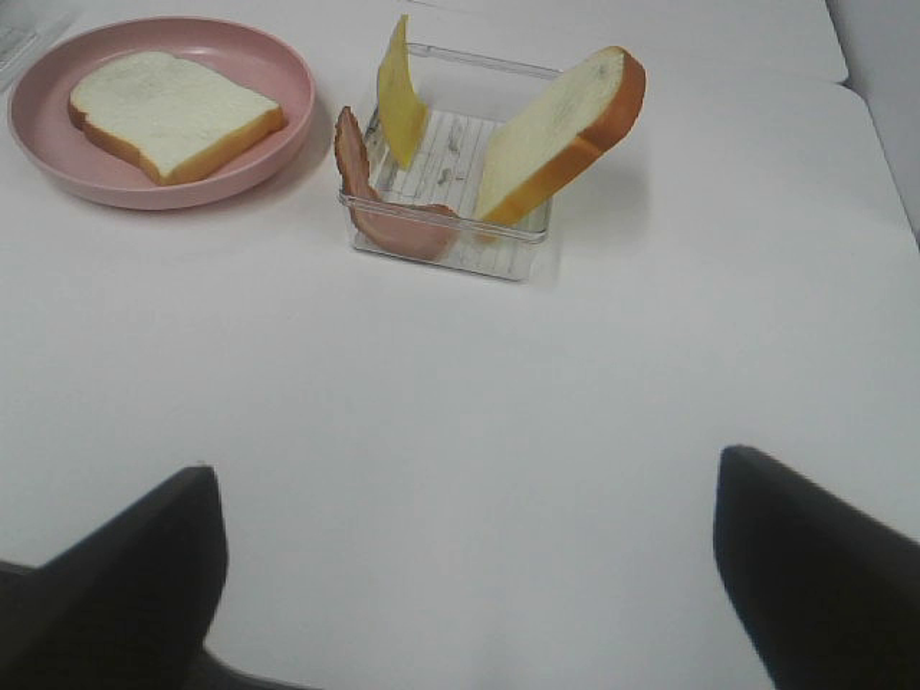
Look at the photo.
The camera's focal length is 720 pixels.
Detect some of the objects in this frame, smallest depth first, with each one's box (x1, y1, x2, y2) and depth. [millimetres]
1. white bread slice: [474, 46, 645, 224], 427 mm
2. brown bacon strip: [334, 106, 457, 260], 464 mm
3. pink plate: [9, 17, 315, 210], 501 mm
4. white bread slice: [69, 50, 285, 185], 503 mm
5. yellow cheese slice: [377, 14, 428, 168], 534 mm
6. clear plastic container: [339, 43, 559, 280], 576 mm

